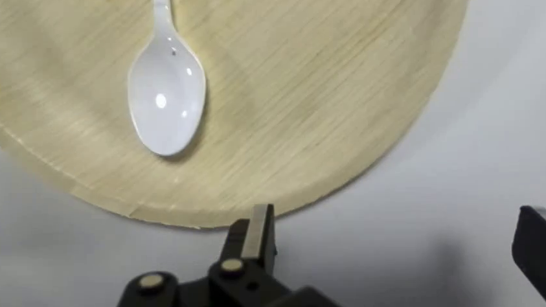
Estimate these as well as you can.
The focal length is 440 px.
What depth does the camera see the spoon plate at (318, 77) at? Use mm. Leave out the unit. 217
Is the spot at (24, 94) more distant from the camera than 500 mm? No.
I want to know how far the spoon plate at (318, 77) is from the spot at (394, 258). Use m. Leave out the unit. 0.109
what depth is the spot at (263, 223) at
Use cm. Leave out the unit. 14.2
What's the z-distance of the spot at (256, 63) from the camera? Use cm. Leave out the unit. 22.1
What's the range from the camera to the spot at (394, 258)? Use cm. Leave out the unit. 24.1
